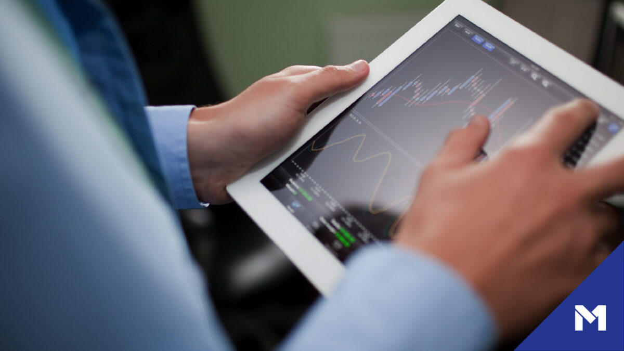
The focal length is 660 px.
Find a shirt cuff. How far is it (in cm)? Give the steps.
Location: (174, 151)
Edges: (164, 106), (185, 207)
Size in the image = √((185 - 164)² + (207 - 106)²) = 103 px
True size ≈ 6.9 cm
Depth = focal length × true size / size in the image = 660 × 6.9 / 103 = 44.2 cm
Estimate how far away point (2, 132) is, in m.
0.241
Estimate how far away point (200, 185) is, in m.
0.451
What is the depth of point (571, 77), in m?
0.369
